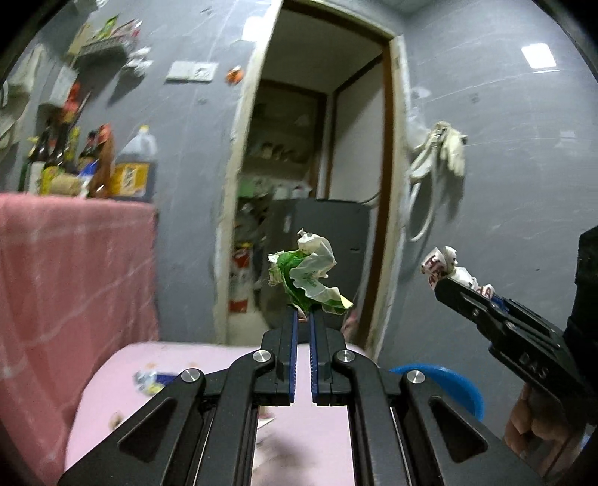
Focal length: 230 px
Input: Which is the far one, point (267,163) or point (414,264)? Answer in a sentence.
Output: Of the two, point (267,163) and point (414,264), the farther is point (267,163).
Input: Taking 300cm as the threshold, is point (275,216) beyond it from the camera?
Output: No
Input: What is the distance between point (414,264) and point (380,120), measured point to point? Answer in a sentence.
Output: The distance of point (414,264) from point (380,120) is about 97cm.
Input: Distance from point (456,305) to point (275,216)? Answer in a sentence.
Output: From point (275,216) to point (456,305) it is 137cm.
